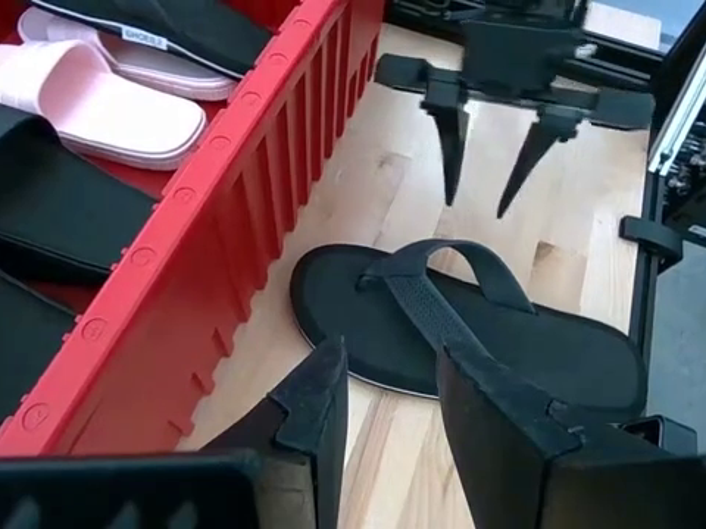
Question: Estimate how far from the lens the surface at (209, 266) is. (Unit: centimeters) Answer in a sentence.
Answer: The surface at (209, 266) is at a depth of 24.4 cm.

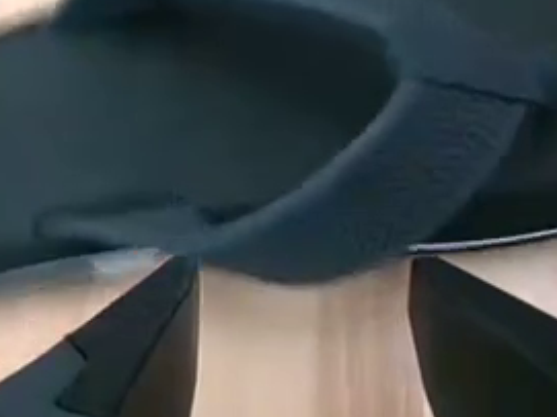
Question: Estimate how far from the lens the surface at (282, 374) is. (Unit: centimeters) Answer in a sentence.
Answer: The surface at (282, 374) is at a depth of 18.7 cm.

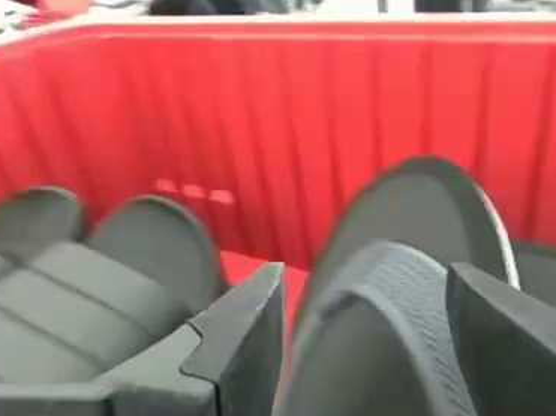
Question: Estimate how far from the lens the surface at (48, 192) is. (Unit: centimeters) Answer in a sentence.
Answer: The surface at (48, 192) is at a depth of 33.6 cm.

